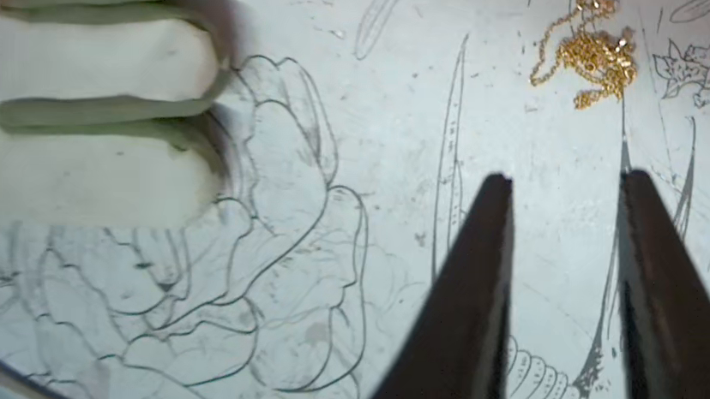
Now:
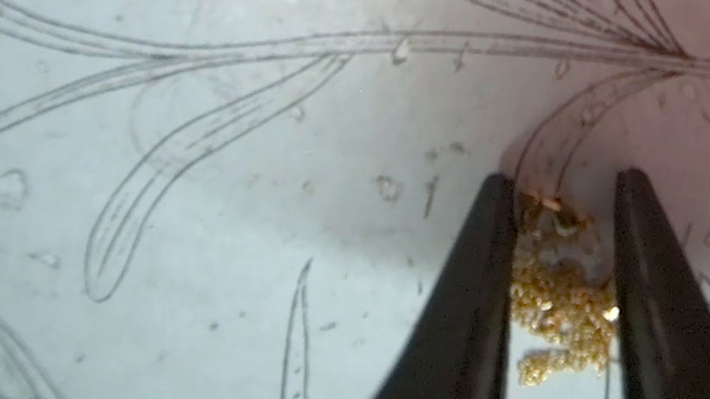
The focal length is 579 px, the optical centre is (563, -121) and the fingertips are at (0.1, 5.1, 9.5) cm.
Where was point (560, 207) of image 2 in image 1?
out of view
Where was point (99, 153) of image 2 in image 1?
out of view
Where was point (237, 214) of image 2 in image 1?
[435, 5]
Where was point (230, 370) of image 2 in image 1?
[420, 105]
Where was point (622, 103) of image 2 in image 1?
out of view
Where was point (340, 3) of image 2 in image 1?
out of view
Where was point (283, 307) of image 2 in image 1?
[452, 63]
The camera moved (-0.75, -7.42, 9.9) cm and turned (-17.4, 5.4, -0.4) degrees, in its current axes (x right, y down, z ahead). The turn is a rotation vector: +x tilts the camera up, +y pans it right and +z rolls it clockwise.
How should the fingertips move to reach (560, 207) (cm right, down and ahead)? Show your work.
In image 1: out of view, so can't triangulate
Depth: about 9.8 cm
Right of the camera: about -0.1 cm
Down from the camera: about 5.2 cm
Offset = (right, down, depth) - fingertips = (-0.1, 5.2, 9.8) - (0.1, 5.1, 9.5) = (-0.2, 0.1, 0.3) cm
Would closing now pinch that exact spot? yes
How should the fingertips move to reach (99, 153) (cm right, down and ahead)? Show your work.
In image 1: out of view, so can't triangulate
Depth: about 9.7 cm
Right of the camera: about -7.8 cm
Down from the camera: about 4.3 cm
Offset = (right, down, depth) - fingertips = (-7.8, 4.3, 9.7) - (0.1, 5.1, 9.5) = (-7.9, -0.8, 0.2) cm
Would closing now pinch that exact spot? no
